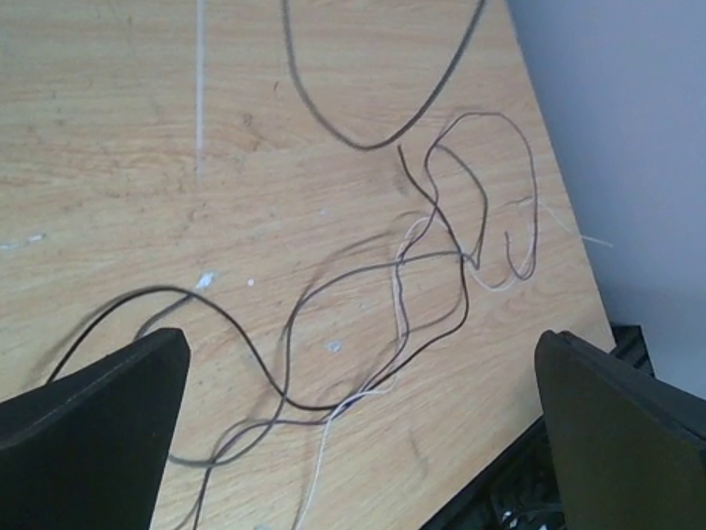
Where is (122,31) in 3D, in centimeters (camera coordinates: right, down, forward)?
(-15.3, -15.5, 39.5)

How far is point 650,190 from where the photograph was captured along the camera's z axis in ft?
2.496

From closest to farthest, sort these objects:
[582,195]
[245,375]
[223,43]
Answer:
[245,375]
[223,43]
[582,195]

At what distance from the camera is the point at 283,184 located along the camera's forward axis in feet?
1.508

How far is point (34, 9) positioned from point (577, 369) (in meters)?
0.381

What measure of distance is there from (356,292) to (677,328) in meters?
0.525

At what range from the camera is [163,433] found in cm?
13.1

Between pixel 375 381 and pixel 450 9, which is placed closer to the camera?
pixel 375 381

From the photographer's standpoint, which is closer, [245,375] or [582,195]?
[245,375]

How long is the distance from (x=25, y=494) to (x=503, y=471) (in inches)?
21.34

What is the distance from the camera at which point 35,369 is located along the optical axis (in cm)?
32.0

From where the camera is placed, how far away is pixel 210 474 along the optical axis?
374 millimetres

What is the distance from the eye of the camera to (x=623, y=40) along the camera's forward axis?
73.7cm

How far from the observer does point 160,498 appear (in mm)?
350

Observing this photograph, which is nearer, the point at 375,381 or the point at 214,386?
the point at 214,386

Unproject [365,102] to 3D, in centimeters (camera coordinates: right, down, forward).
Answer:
(1.1, -14.7, 54.0)

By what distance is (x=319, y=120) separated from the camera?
1.636ft

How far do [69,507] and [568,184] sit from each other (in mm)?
833

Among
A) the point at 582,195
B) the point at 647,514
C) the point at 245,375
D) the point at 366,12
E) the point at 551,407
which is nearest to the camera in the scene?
the point at 647,514

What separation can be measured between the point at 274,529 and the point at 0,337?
0.687 ft

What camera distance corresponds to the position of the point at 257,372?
1.348 feet

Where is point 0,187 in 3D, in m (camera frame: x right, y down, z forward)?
(-0.194, -0.043, 0.327)

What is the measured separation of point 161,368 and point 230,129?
0.332 m
